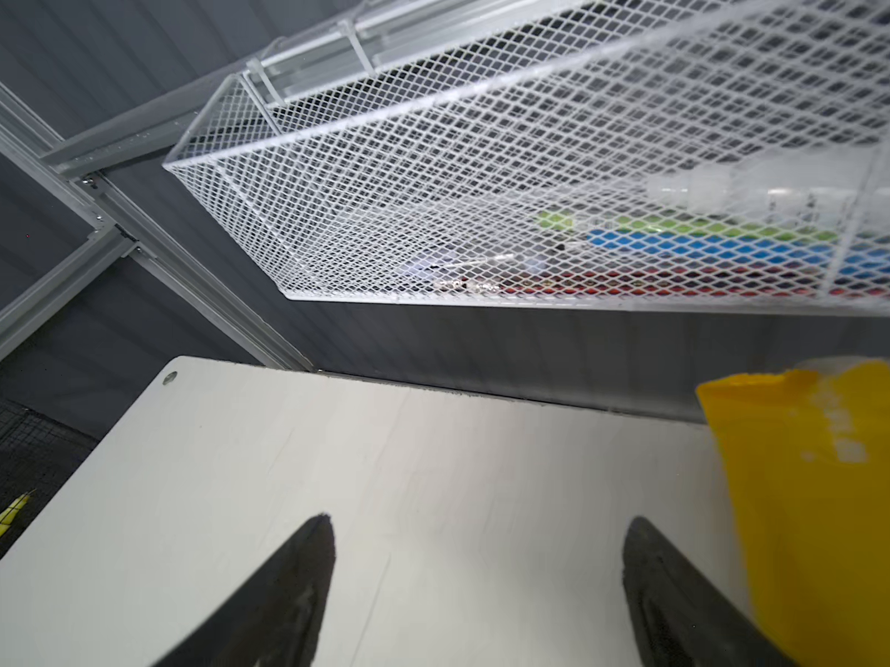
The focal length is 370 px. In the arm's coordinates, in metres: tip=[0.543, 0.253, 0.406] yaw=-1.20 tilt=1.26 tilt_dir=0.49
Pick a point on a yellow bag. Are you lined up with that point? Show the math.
Yellow bag: pixel (878, 459)
Going straight down, the gripper lands at: (525, 582)
Offset right in the image ≈ 0.091 m
Offset up in the image ≈ 0.009 m
Image right, in the arm's axes = (cos(yaw), sin(yaw)) = (cos(-1.20), sin(-1.20)) = (0.362, -0.932)
Image up, in the arm's axes = (-sin(yaw), cos(yaw)) = (0.932, 0.362)
Move = offset right × image right + offset up × image up = 0.091 × (0.362, -0.932) + 0.009 × (0.932, 0.362) = (0.041, -0.082) m
New position = tip + move = (0.543, 0.253) + (0.041, -0.082) = (0.584, 0.171) m
Distance to move = √(0.041² + (-0.082)²) = 0.092 m
Lined up (within 0.02 m)? 0.092 ≥ 0.02, so no
